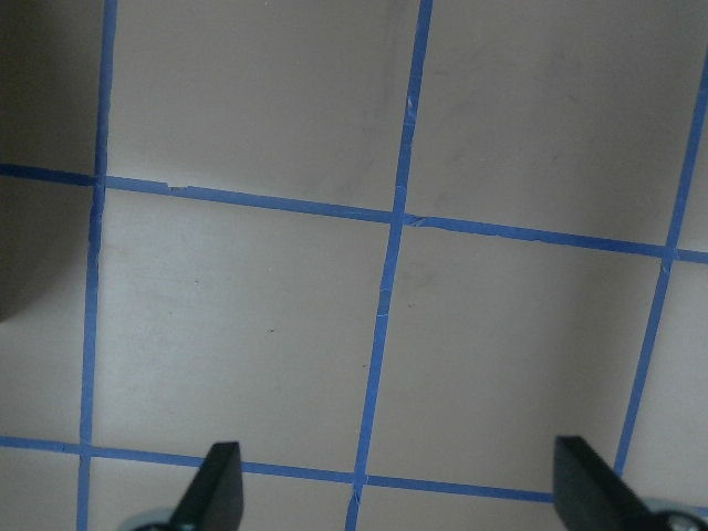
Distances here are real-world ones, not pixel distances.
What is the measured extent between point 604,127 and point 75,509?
58.9 centimetres

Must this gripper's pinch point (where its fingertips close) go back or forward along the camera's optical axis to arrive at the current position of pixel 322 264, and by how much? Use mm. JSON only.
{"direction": "forward", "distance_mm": 289}

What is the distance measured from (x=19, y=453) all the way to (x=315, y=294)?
0.312 meters

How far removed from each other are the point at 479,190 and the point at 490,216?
0.024 metres

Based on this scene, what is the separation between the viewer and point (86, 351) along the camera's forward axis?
45.6 centimetres

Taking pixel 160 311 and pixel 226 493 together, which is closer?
pixel 226 493

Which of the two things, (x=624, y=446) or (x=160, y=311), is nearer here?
(x=160, y=311)

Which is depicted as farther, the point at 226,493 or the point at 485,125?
the point at 485,125

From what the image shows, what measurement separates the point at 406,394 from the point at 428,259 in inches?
4.97

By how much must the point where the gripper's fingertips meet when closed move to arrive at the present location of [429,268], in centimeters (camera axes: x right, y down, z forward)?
(5.3, -5.5, 29.2)

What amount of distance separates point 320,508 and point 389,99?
379 millimetres

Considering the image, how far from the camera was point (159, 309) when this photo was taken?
17.77 inches

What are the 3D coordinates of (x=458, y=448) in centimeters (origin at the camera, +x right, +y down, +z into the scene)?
(9.6, 17.1, 48.2)

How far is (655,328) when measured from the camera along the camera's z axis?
46.7cm

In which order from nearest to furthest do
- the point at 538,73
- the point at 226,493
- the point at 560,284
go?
1. the point at 226,493
2. the point at 538,73
3. the point at 560,284

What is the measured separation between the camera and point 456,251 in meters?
0.450

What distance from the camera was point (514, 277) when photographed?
45.6 centimetres

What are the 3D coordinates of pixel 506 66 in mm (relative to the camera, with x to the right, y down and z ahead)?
(124, -164, 425)

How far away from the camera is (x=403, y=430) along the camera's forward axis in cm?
47.7

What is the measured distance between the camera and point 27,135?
42.2 cm

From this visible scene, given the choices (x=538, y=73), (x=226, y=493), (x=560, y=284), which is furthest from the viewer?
(x=560, y=284)

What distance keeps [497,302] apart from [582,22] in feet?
0.797

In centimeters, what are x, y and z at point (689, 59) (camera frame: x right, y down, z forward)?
(27.9, -17.3, 42.8)

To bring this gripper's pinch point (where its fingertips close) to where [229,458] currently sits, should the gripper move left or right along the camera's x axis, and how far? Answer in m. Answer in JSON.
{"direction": "left", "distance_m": 0.045}

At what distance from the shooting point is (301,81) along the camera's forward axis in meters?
0.422

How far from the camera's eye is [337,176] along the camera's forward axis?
1.431 feet

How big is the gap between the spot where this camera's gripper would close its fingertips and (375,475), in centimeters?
35.3
